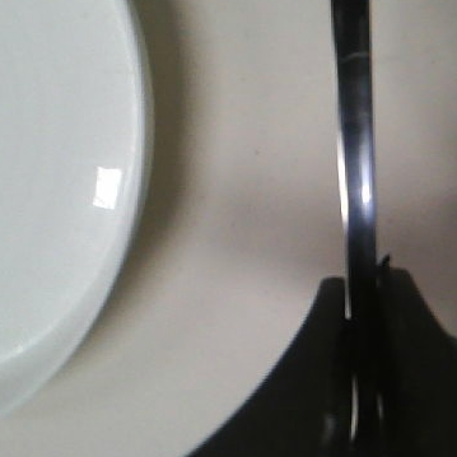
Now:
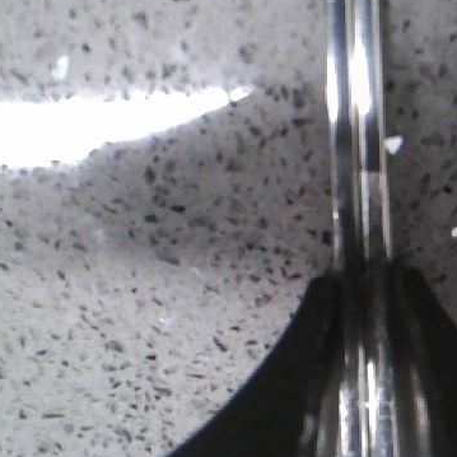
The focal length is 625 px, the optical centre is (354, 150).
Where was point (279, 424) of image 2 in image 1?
on the gripper
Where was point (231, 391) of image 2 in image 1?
out of view
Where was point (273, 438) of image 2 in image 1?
on the gripper
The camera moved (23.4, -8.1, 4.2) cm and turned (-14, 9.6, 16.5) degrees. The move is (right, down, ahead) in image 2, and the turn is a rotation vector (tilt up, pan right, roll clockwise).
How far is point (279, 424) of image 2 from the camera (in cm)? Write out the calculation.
Match in image 1: it moves with the camera, so can't triangulate
Estimated depth ≈ 7.0 cm
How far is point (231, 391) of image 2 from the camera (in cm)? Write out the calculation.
Match in image 1: out of view, so can't triangulate
Estimated depth ≈ 13.0 cm
